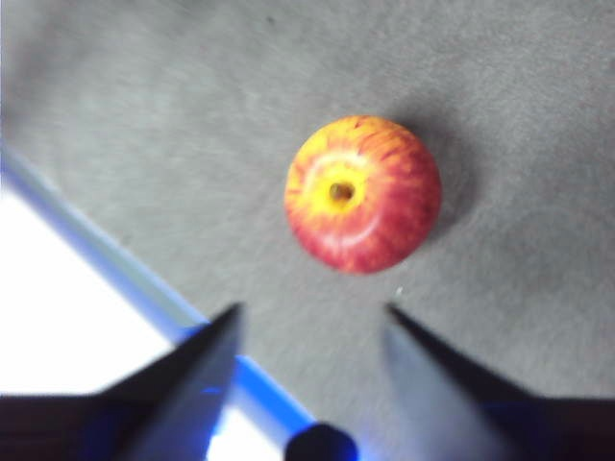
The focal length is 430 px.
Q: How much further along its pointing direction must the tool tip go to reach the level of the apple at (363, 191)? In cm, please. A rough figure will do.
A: 7 centimeters.
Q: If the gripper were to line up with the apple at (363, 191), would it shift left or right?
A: Right.
